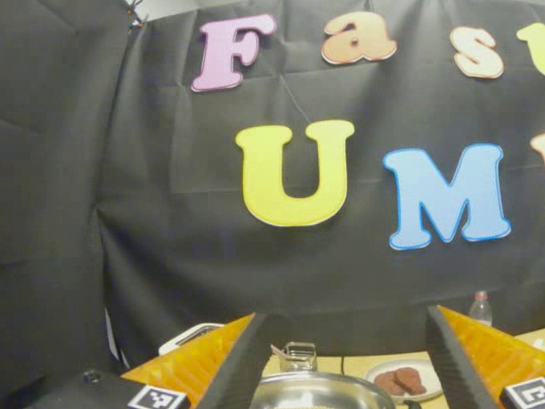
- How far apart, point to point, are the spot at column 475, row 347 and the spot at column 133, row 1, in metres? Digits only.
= 1.865
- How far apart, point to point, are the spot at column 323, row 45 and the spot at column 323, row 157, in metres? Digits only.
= 0.482
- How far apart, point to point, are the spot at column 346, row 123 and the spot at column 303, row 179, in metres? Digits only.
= 0.231
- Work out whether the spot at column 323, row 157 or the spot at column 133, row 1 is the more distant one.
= spot at column 133, row 1
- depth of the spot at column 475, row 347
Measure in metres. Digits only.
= 0.090
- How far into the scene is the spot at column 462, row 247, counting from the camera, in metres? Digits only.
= 0.809
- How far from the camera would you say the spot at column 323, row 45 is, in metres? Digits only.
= 0.998
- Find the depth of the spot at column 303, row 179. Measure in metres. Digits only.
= 0.941
